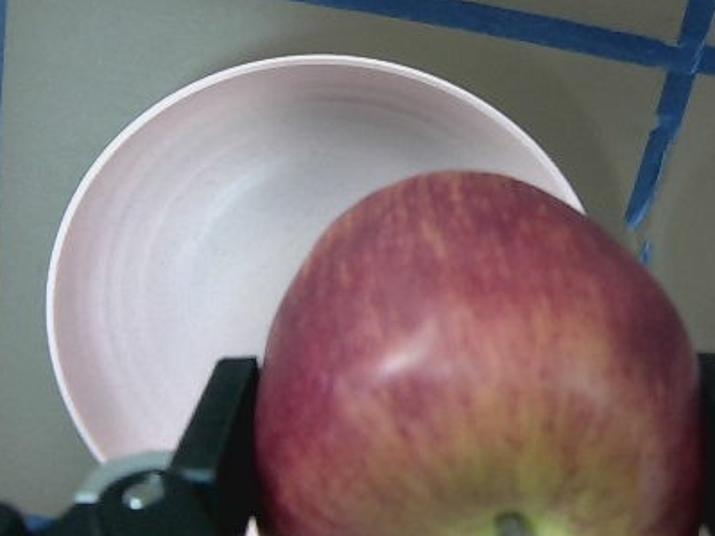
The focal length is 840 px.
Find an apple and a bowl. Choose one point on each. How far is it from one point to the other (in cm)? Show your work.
Apple: at (481, 400), depth ≈ 10.8 cm
Bowl: at (194, 221), depth ≈ 30.3 cm
Difference in the image plane ≈ 8.7 cm
Depth difference = 30.3 - 10.8 = 19.5 cm
Distance = √(difference in the image plane² + depth difference²) = √(8.7² + 19.5²) = 21.4 cm
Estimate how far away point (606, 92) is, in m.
0.293
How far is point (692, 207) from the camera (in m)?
0.305
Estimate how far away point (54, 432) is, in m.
0.338
